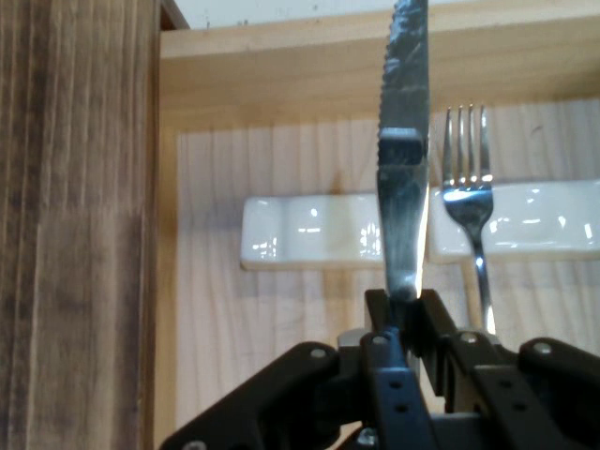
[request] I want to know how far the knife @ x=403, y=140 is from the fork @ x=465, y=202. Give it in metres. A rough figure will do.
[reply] 0.17
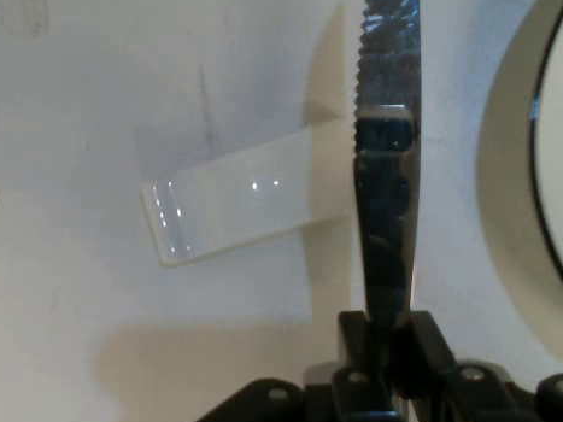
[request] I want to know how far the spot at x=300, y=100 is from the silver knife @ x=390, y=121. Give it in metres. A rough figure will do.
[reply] 0.10
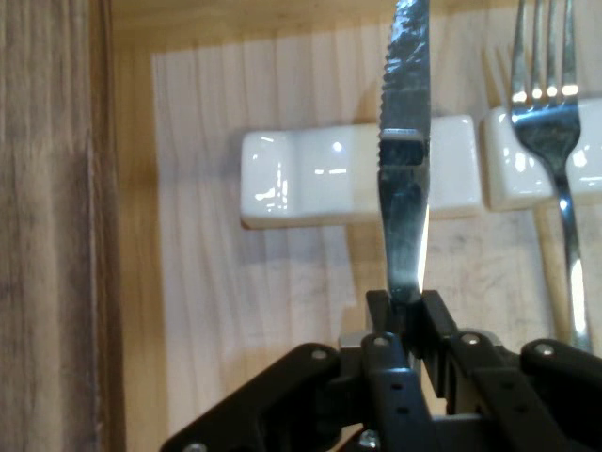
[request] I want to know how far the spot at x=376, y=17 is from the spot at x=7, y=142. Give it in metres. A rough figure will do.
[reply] 0.17
